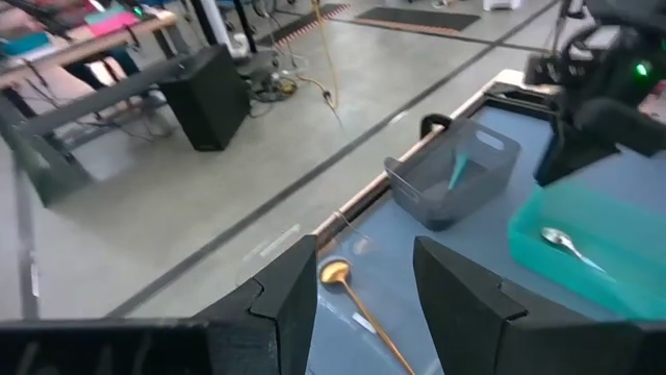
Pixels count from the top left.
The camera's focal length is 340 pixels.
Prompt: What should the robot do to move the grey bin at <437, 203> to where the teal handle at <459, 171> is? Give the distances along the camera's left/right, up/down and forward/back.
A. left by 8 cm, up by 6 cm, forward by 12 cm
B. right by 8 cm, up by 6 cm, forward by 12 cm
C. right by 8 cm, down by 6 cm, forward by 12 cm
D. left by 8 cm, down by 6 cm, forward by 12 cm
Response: B.

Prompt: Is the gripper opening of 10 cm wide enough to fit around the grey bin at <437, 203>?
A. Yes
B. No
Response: B.

